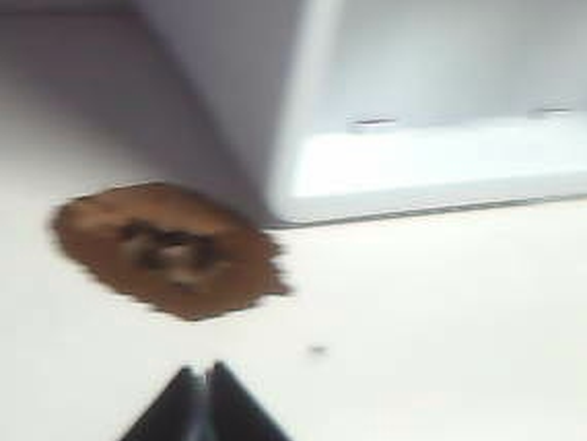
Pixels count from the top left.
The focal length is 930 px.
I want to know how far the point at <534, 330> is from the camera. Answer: 38.2 cm
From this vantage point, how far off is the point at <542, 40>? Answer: 46.4 cm
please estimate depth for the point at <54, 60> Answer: 51.3 cm
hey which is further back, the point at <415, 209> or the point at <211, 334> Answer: The point at <415, 209>
